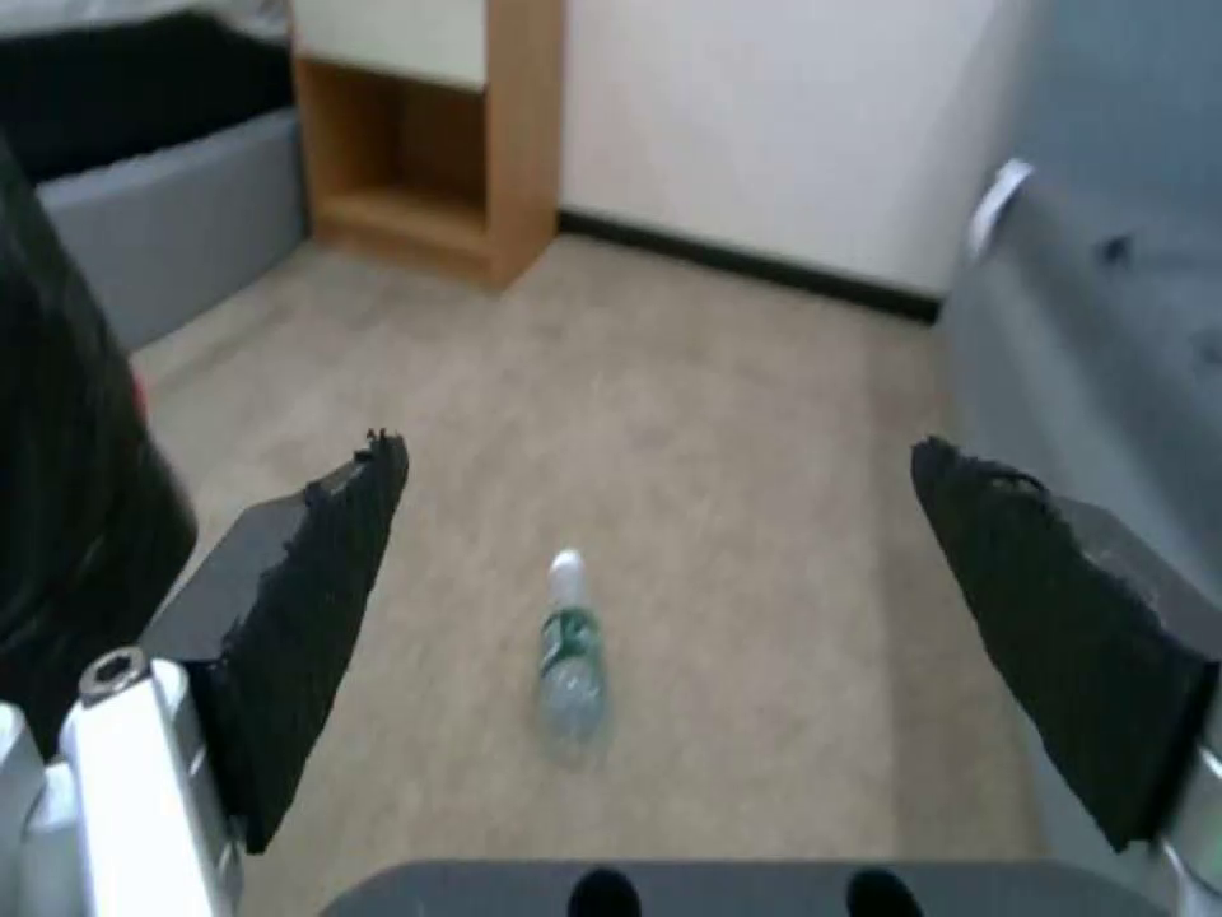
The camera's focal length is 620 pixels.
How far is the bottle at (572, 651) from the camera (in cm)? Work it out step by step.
True span ≈ 5.2 cm
Endpoints: (541, 651), (601, 651)
Span in pixels = 601 − 541 = 60 px
Distance = focal length × true span ÷ span in pixels = 620 × 5.2 ÷ 60 = 53.7 cm
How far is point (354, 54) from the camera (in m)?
1.055
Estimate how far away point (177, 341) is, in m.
0.938
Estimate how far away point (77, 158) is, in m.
0.828
